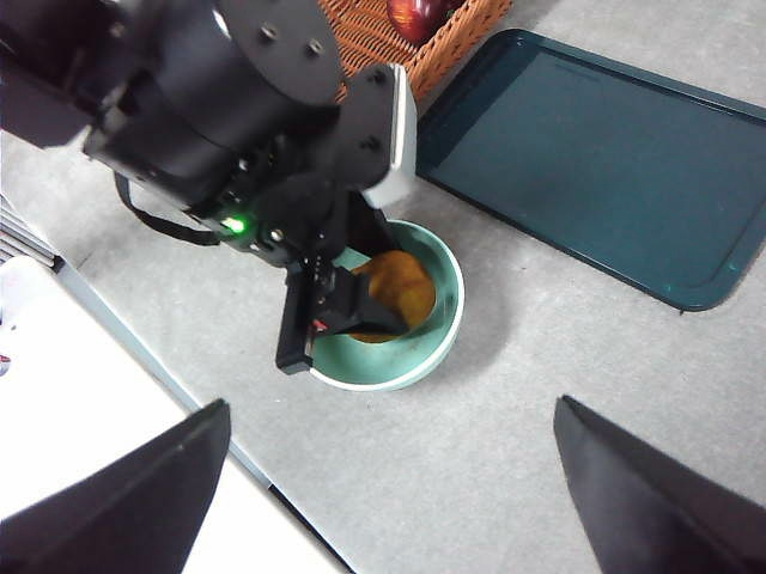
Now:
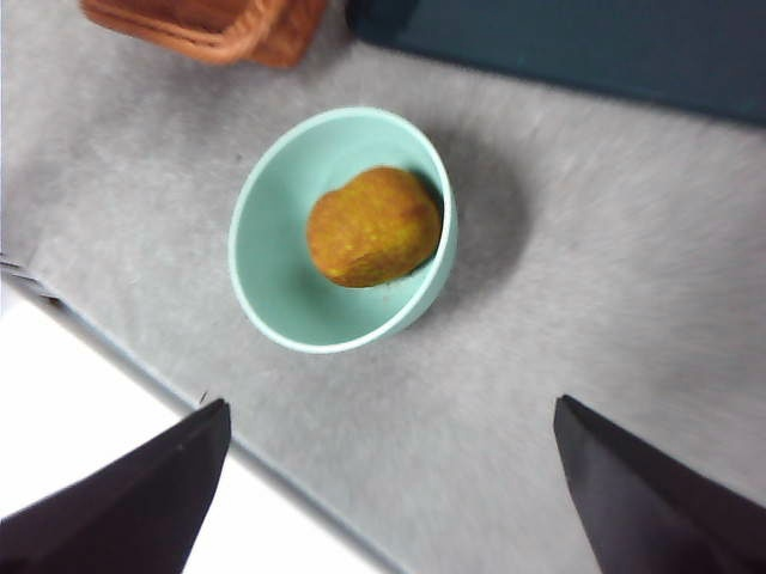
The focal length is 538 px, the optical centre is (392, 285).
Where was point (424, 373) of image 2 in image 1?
[406, 425]
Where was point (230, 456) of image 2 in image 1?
[230, 460]
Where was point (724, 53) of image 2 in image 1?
[658, 250]
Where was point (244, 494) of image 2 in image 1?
[236, 495]
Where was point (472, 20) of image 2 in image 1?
[493, 179]
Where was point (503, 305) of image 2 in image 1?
[476, 387]
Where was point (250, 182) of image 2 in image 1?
hidden
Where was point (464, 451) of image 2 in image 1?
[426, 490]
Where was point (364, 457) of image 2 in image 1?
[345, 481]
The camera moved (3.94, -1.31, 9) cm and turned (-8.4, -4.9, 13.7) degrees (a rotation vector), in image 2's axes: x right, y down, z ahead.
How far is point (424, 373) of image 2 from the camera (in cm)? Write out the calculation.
Same point in image 1: (406, 425)
Lens distortion: small
With the camera's turn undone = (406, 425) rotated by (8.4, 4.9, -13.7) degrees = (474, 332)
Disparity in x = 474 - 424 = 50 px
Pixels from centre = 474 - 392 = 82 px
Depth = (focal length · move right - pixels from centre · move ahead) / disparity = (538 · 3.94 - 82 · 9) / 50 = (2119.72 - 738) / 50 = 1381.72 / 50 = 27.6 cm
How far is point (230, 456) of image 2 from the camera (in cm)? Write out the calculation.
Same point in image 1: (230, 460)
Lens distortion: small
With the camera's turn undone = (230, 460) rotated by (8.4, 4.9, -13.7) degrees = (318, 400)
Disparity in x = 318 - 230 = 88 px
Pixels from centre = 318 - 392 = -74 px
Depth = (focal length · move right - pixels from centre · move ahead) / disparity = (538 · 3.94 - (-74) · 9) / 88 = (2119.72 - (-666)) / 88 = 2785.72 / 88 = 31.7 cm
